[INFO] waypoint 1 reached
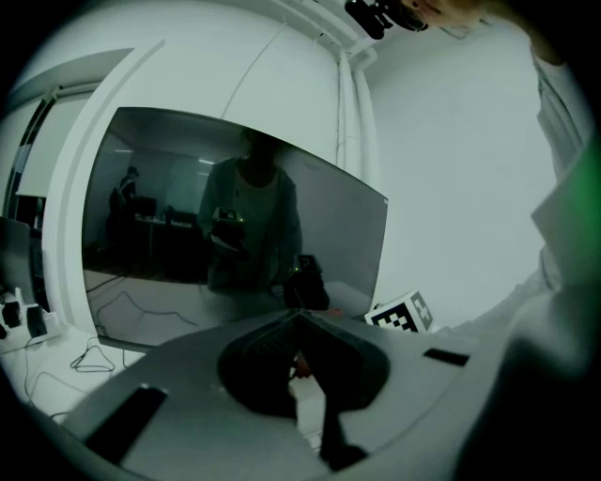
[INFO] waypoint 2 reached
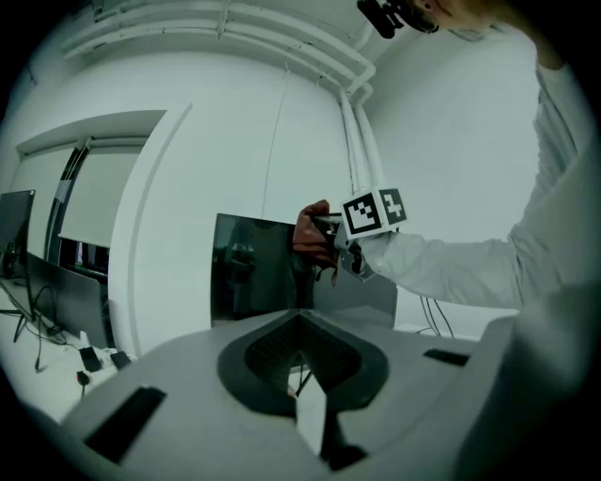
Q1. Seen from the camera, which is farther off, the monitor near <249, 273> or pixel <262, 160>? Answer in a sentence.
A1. Pixel <262, 160> is deeper.

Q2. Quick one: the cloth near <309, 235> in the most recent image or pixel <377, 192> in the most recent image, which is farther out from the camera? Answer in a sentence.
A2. My answer is the cloth near <309, 235> in the most recent image.

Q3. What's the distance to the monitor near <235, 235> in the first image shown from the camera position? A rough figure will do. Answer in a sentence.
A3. That's 0.18 metres.

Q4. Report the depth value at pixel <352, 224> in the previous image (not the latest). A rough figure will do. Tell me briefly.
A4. About 0.30 metres from the camera.

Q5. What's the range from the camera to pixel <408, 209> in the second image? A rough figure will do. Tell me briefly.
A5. 0.83 metres, roughly.

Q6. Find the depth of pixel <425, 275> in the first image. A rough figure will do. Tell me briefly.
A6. Roughly 0.55 metres.

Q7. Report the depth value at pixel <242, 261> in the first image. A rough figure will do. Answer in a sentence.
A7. I'd say 0.19 metres.

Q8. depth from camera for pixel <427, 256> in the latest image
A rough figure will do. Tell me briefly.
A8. 0.15 metres, roughly.

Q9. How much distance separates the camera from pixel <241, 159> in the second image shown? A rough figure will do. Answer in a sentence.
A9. It's about 0.55 metres away.

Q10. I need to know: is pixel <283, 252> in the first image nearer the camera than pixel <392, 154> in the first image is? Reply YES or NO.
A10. YES

